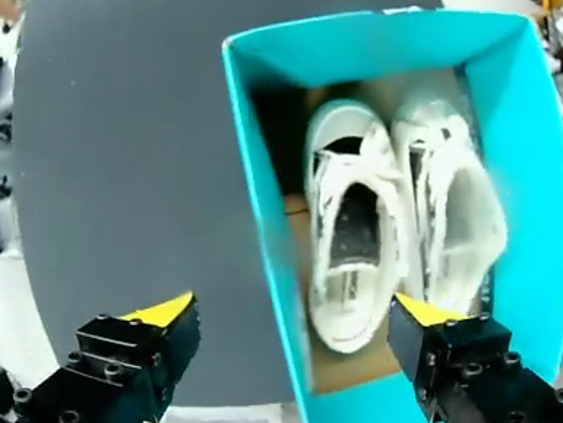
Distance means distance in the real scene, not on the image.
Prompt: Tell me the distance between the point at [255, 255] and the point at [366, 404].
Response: It's about 9.3 in.

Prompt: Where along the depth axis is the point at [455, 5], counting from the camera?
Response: Depth: 41.3 in.

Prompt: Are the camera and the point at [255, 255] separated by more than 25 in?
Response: no

